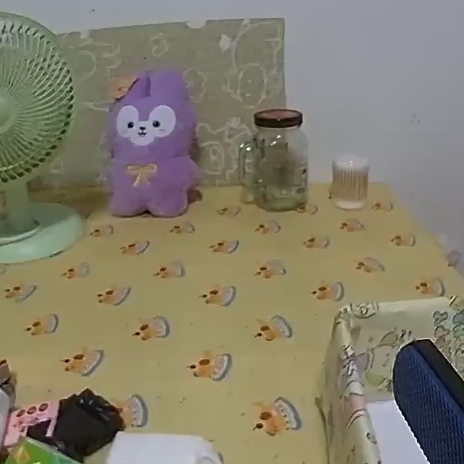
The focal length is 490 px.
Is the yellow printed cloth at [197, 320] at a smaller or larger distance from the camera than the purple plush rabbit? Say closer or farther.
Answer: Closer
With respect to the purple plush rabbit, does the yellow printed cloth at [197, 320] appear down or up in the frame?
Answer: Down
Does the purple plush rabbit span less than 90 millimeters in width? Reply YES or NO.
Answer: NO
